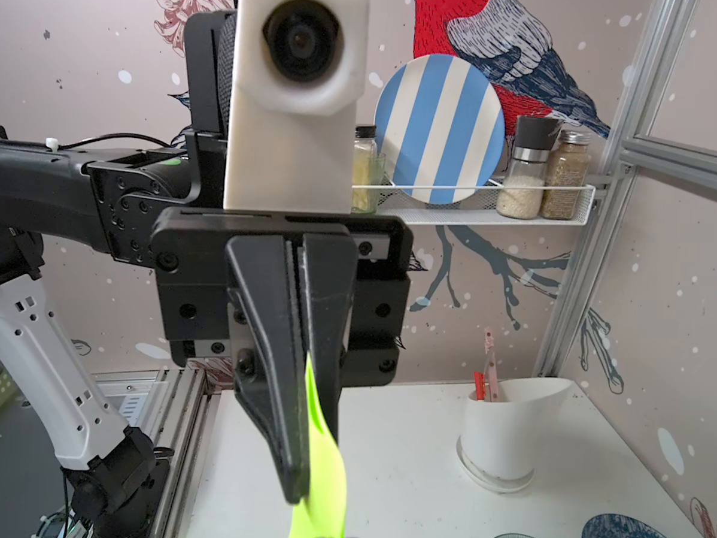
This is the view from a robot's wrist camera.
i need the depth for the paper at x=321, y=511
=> 3.5 inches
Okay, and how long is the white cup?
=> 6.4 inches
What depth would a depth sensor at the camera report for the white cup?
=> 21.0 inches
